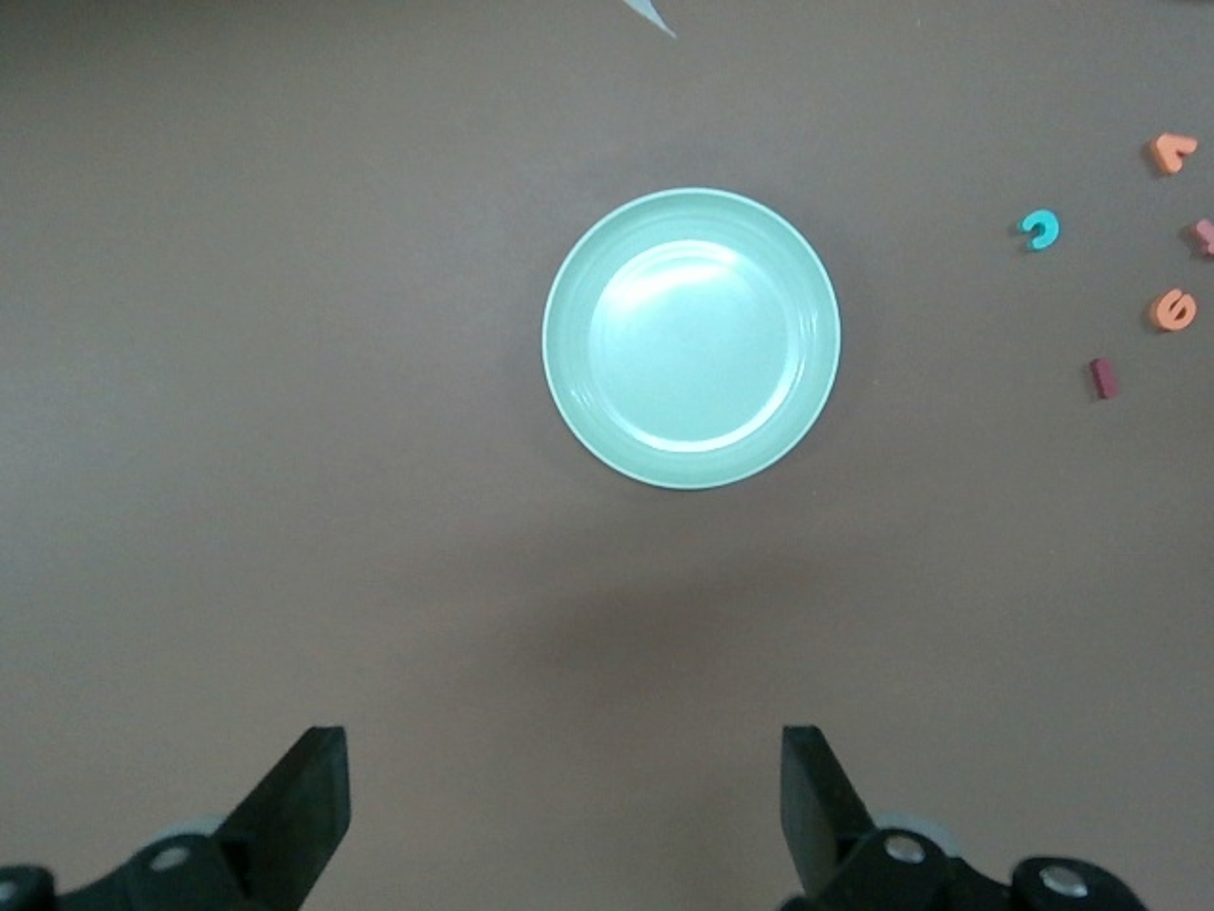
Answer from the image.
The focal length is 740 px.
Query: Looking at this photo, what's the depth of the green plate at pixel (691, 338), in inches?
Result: 19.9 inches
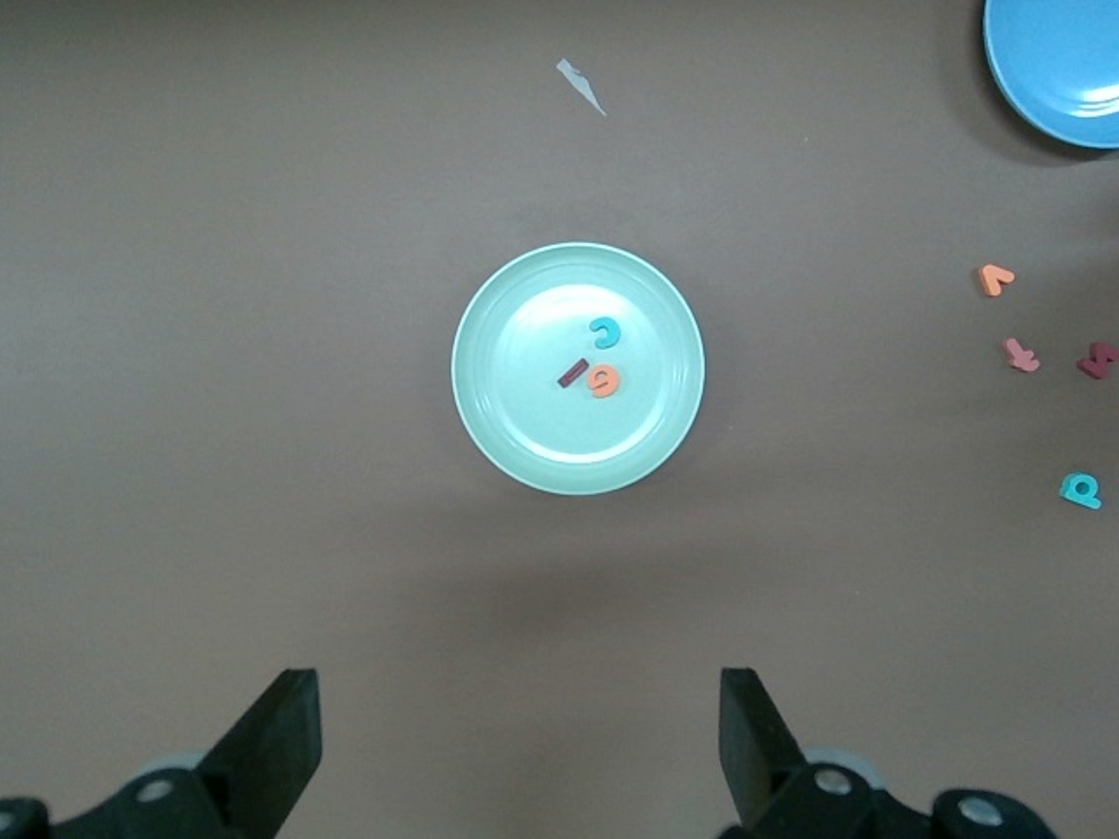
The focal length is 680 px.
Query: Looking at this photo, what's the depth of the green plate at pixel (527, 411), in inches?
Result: 21.7 inches
